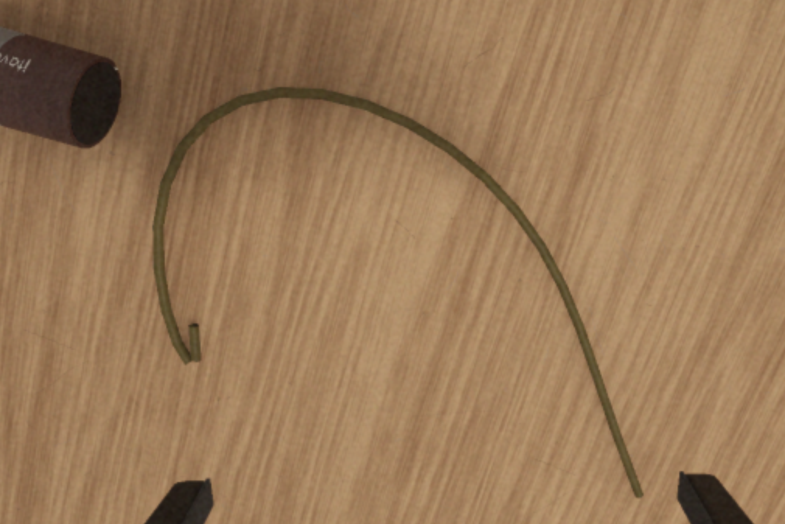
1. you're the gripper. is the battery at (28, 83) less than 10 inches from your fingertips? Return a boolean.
True
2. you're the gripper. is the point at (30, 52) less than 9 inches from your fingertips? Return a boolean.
True
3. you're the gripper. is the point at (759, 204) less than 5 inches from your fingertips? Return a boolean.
False
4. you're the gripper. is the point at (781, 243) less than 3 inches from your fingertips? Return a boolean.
False
